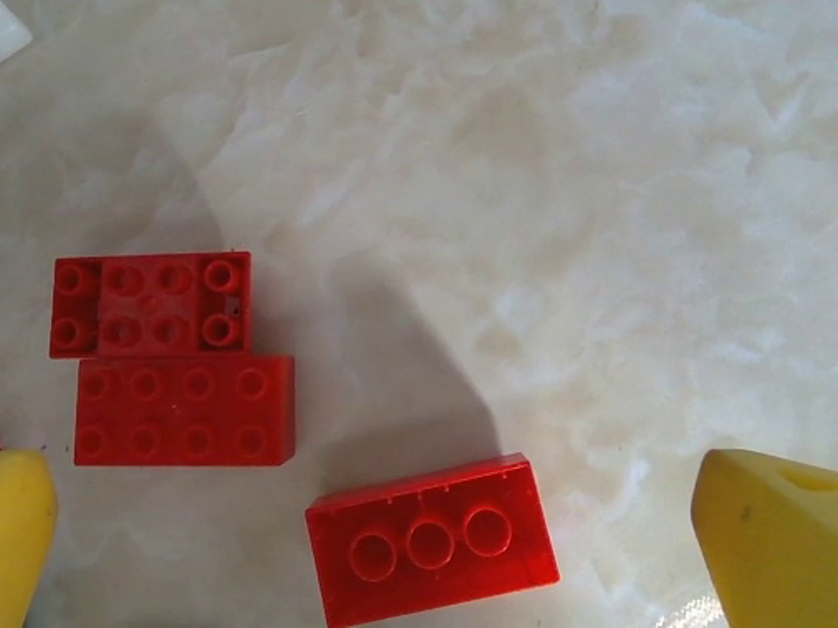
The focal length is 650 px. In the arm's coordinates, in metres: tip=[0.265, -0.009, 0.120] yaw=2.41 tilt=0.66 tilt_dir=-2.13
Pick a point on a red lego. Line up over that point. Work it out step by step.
Red lego: at (457, 536)
Spot straight below the gripper: (421, 421)
Offset right in the image ≈ 0.010 m
Offset up in the image ≈ -0.030 m
Image right, in the arm's axes = (cos(yaw), sin(yaw)) = (cos(2.41), sin(2.41)) = (-0.744, 0.668)
Image up, in the arm's axes = (-sin(yaw), cos(yaw)) = (-0.668, -0.744)
Move = offset right × image right + offset up × image up = 0.010 × (-0.744, 0.668) + (-0.030) × (-0.668, -0.744) = (0.013, 0.029) m
Goal = tip + move = (0.265, -0.009) + (0.013, 0.029) = (0.278, 0.020) m
Length of the move = √(0.013² + 0.029²) = 0.032 m
Lined up already (within 0.02 m)? 0.032 ≥ 0.02, so no
